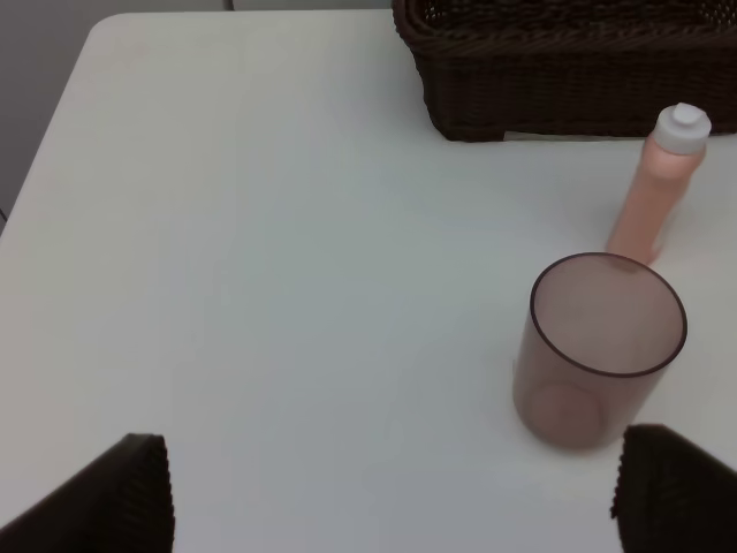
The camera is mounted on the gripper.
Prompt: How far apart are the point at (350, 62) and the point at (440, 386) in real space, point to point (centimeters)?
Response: ~33.6 cm

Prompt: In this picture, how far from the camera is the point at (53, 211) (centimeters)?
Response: ~51.6 cm

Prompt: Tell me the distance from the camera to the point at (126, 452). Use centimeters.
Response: ~10.3 cm

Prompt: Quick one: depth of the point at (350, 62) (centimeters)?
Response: ~62.4 cm

